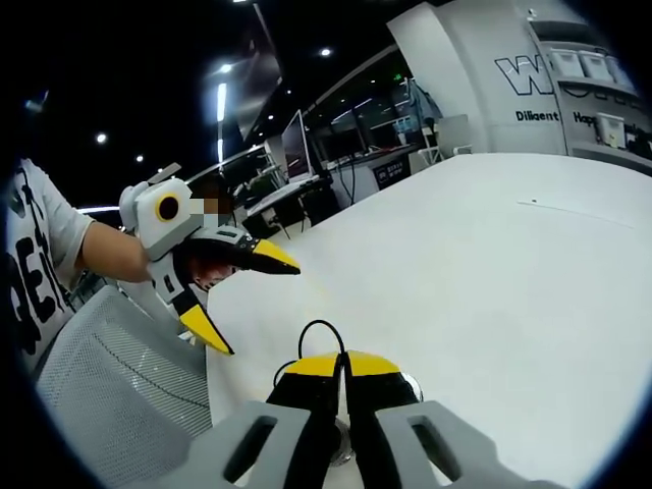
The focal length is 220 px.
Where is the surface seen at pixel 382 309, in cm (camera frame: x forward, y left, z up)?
(22.7, -5.1, -6.4)

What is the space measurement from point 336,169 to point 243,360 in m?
2.305

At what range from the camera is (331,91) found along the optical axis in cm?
356.5

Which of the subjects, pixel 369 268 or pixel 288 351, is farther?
pixel 369 268

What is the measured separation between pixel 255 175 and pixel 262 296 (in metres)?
3.898

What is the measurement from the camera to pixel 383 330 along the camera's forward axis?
0.653ft

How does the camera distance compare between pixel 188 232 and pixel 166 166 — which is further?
pixel 166 166

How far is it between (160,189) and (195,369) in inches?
9.61

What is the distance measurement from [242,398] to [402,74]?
3.964m

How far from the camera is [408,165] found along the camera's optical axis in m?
2.136

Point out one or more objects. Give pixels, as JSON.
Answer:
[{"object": "ring", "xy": [317, 332]}]

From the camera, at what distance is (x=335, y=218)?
59.9 centimetres

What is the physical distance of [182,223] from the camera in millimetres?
179

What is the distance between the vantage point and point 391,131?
2692 millimetres

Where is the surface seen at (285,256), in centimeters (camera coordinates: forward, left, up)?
(19.2, 4.5, -0.5)

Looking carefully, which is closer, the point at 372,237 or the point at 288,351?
the point at 288,351

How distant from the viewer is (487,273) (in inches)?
7.92

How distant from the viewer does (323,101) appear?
3.930m
